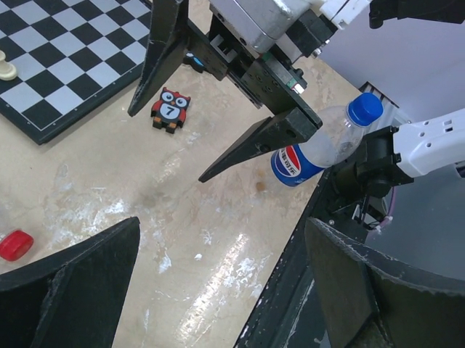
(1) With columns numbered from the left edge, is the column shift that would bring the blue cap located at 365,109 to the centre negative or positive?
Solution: Negative
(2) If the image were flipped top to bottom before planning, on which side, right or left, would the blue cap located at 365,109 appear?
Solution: Right
